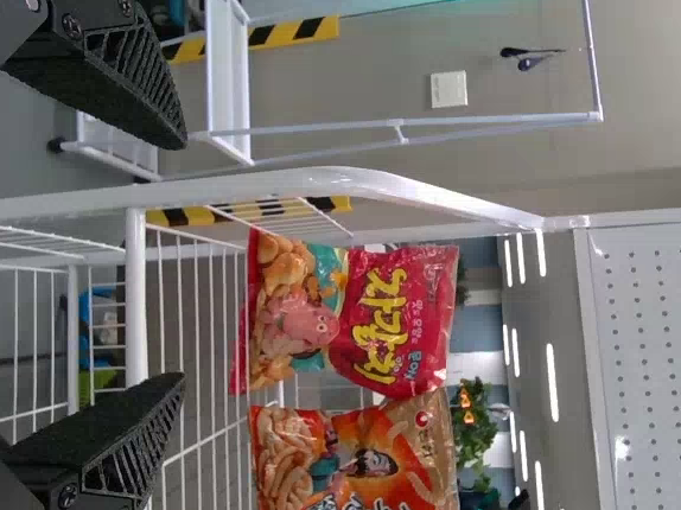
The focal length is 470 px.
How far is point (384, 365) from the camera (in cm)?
44.8
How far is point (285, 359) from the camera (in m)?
0.47
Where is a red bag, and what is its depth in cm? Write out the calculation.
Pixel: (377, 319)
Edge pixels: (249, 312), (450, 328)
Size in pixels = √((450 − 249)² + (328 − 312)²) = 202 px
Physical size ≈ 20.3 cm
Depth = focal length × physical size ÷ size in pixels = 470 × 20.3 ÷ 202 = 47.2 cm
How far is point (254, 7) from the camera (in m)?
1.87
